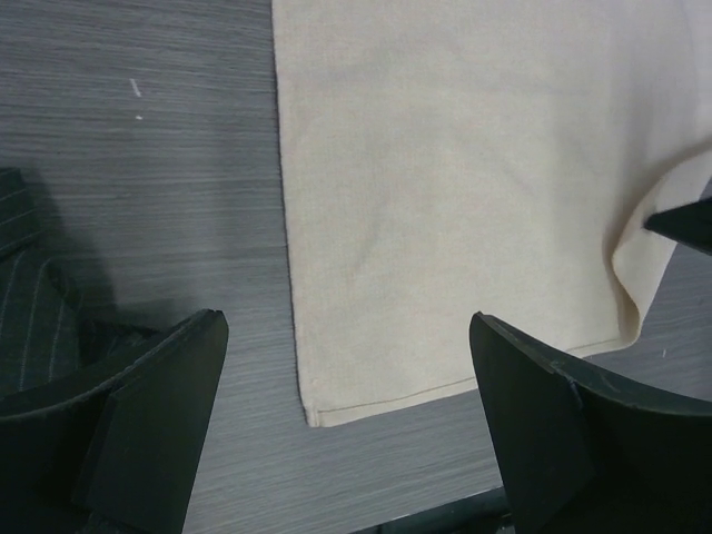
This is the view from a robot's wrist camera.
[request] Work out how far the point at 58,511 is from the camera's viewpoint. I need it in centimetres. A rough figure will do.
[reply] 7
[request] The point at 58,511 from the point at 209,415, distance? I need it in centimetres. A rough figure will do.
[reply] 6
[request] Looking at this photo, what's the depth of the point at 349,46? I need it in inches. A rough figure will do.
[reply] 12
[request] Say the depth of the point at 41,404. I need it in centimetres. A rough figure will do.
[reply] 7
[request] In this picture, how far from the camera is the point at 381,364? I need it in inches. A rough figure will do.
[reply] 14
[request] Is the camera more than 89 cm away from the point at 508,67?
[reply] nope
